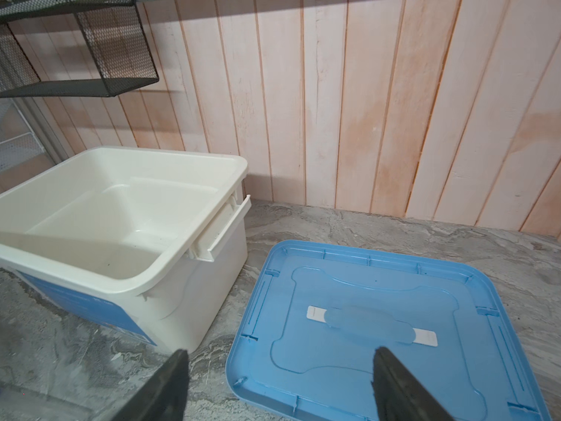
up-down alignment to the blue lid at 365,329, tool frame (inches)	down by 7
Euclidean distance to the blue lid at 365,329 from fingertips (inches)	11
